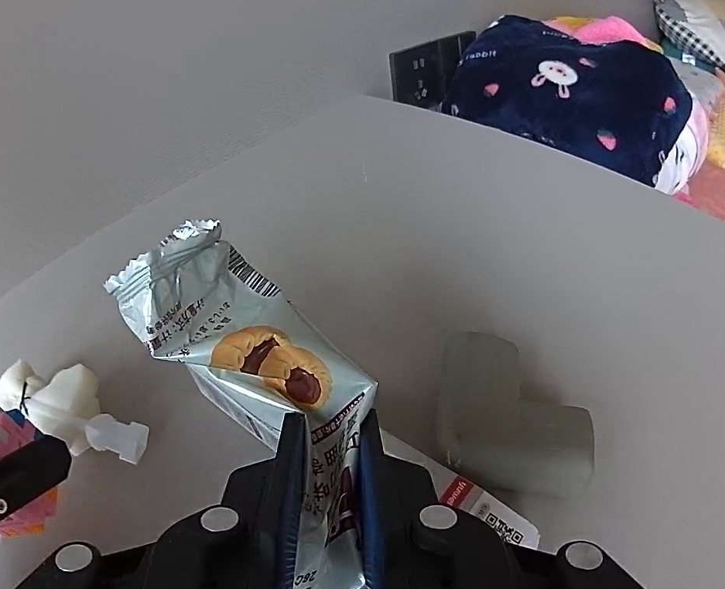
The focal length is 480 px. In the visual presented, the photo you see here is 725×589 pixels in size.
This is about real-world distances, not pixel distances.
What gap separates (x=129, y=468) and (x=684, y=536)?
0.814 ft

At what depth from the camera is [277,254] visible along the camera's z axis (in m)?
0.298

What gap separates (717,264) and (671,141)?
256 millimetres

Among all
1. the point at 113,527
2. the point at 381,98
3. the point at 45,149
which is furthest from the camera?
the point at 381,98

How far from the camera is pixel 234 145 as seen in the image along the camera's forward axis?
0.410 m

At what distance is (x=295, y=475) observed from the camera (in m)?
0.090

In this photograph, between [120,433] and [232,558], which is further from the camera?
[120,433]

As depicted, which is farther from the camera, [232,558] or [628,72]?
[628,72]

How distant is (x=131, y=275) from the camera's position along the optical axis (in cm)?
12.1

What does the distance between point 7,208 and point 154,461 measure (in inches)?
9.32

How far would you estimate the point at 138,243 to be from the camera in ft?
1.073

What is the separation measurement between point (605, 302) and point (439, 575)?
21.6 centimetres

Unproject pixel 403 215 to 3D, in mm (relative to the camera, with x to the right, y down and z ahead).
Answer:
(28, -53, 315)

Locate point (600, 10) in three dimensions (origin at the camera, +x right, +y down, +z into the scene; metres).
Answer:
(0.570, -0.666, 0.869)

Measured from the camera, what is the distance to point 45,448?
133mm

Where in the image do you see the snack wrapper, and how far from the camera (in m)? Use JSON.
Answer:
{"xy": [253, 362], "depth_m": 0.125}

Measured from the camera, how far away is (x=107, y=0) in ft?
0.865

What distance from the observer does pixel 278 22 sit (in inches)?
14.89
